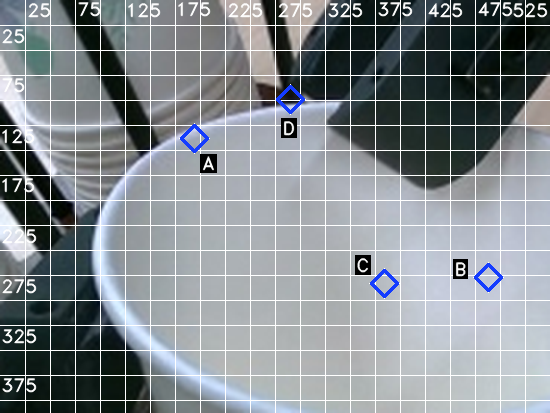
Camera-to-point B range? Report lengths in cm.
9.5 cm
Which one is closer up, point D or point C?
Point C
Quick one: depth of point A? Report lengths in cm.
8.6 cm
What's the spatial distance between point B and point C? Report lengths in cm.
1.7 cm
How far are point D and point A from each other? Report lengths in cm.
15.1 cm
